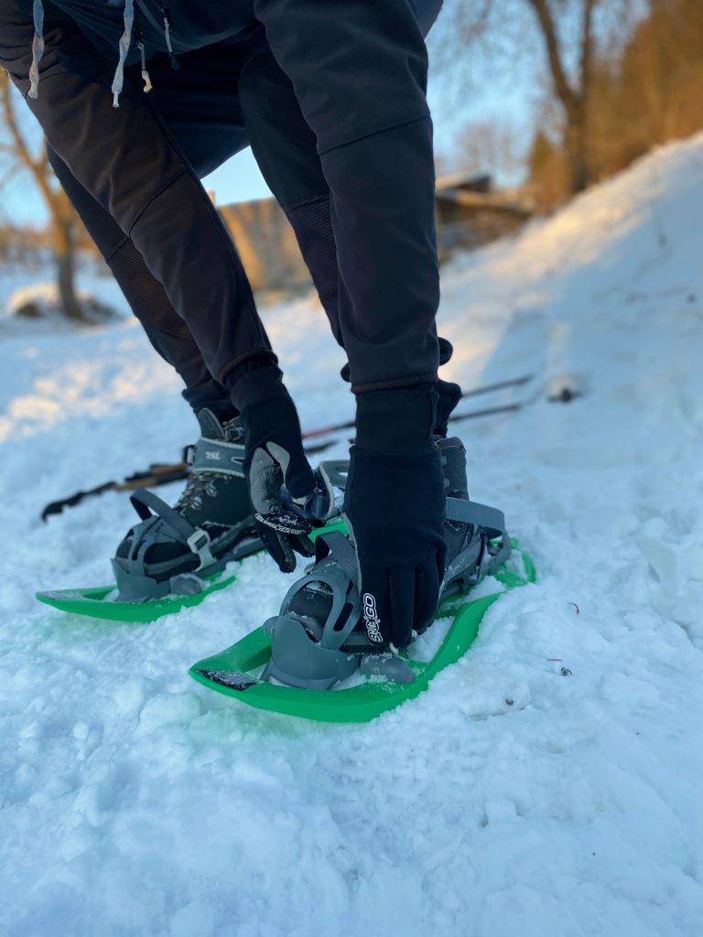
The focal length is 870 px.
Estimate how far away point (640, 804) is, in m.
0.74
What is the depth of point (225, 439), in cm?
122.1
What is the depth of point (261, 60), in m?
1.04
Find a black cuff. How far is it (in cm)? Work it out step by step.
Pixel: (395, 419)
Endpoints: (356, 428), (435, 411)
Apparent size = √((435 - 356)² + (428 - 411)²) = 81 px
True size ≈ 8.0 cm
Distance = focal length × true size / apparent size = 870 × 8.0 / 81 = 85.9 cm
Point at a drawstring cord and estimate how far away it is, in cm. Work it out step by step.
Pixel: (144, 55)
Endpoints: (135, 10), (148, 92)
Apparent size = √((148 - 135)² + (92 - 10)²) = 83 px
True size ≈ 9.4 cm
Distance = focal length × true size / apparent size = 870 × 9.4 / 83 = 98.5 cm
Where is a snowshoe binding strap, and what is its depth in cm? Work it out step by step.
Pixel: (308, 630)
Endpoints: (299, 685), (342, 535)
Apparent size = √((342 - 299)² + (685 - 535)²) = 156 px
True size ≈ 16.3 cm
Distance = focal length × true size / apparent size = 870 × 16.3 / 156 = 90.9 cm
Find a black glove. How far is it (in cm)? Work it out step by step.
Pixel: (396, 540)
Endpoints: (394, 454), (400, 647)
Apparent size = √((400 - 394)² + (647 - 454)²) = 193 px
True size ≈ 19.6 cm
Distance = focal length × true size / apparent size = 870 × 19.6 / 193 = 88.4 cm
